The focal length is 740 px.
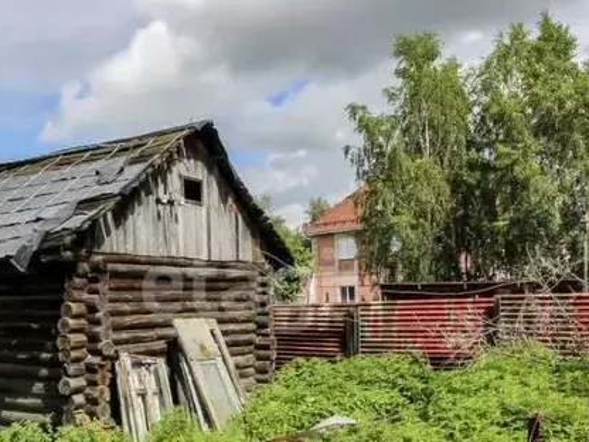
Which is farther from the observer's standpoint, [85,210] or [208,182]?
[208,182]

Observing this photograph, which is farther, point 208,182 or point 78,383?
point 208,182

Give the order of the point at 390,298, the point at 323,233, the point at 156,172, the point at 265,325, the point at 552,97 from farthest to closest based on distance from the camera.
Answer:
the point at 323,233
the point at 552,97
the point at 390,298
the point at 265,325
the point at 156,172

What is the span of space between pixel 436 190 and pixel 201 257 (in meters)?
17.8

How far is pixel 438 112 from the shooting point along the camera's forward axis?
30.1 metres

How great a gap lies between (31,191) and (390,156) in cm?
1957

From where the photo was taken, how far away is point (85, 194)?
11.6 meters

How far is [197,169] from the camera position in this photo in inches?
538

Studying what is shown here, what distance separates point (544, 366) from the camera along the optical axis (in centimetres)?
1371

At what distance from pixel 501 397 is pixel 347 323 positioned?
35.6 ft

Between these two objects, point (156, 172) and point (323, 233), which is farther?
point (323, 233)

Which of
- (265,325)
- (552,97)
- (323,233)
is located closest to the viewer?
(265,325)

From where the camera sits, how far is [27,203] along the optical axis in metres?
12.4

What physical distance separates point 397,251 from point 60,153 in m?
18.7

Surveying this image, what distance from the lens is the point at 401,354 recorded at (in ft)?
55.6

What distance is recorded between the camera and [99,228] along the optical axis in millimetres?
11333

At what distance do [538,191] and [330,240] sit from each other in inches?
776

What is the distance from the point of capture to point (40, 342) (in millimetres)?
11153

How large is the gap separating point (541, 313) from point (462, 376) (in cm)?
684

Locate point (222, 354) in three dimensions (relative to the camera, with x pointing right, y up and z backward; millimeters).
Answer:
(-1274, -2371, -12725)

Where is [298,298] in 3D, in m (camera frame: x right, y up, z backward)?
(0.14, -4.78, -44.64)

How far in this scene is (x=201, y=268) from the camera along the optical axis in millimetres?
13609

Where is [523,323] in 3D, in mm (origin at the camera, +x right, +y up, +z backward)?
(5802, -2676, -19122)
